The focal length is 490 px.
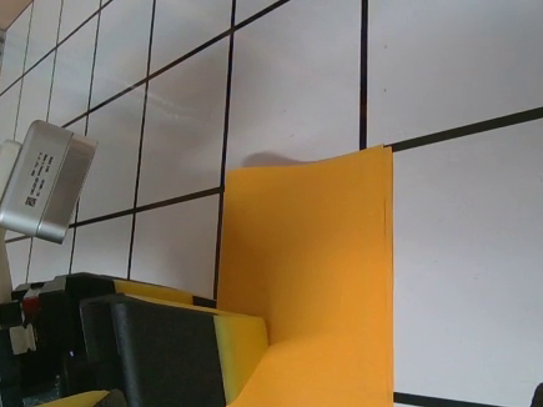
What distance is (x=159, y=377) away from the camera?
176 mm

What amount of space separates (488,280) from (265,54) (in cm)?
17.8

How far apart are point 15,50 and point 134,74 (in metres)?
0.352

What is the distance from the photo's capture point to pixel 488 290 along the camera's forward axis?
0.534 feet

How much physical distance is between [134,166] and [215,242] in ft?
0.396

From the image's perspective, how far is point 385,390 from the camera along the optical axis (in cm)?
18.5

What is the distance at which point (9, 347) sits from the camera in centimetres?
17.1

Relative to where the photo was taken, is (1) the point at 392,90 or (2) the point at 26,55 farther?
(2) the point at 26,55

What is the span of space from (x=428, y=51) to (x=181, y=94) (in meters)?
0.187

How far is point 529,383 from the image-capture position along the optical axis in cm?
14.7

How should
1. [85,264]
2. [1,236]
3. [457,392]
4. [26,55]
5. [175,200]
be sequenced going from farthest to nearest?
[26,55]
[85,264]
[175,200]
[1,236]
[457,392]

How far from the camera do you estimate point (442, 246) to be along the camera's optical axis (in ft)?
0.586

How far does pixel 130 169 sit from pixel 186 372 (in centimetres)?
22.4

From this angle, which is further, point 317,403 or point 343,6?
point 343,6

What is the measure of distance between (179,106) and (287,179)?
0.126 m

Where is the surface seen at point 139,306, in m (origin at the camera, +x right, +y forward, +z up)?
(-0.046, 0.177, -0.036)

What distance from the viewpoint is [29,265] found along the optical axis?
1.624 ft

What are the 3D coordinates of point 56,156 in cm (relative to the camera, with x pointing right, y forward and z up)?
(-7.8, 18.9, 1.7)

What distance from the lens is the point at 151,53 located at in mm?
383

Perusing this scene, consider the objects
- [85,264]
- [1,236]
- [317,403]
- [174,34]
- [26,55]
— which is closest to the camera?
[1,236]

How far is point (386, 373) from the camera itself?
186 millimetres

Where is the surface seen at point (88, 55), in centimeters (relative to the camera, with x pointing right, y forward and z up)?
(-16.7, 47.7, 13.5)

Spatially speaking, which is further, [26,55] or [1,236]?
[26,55]
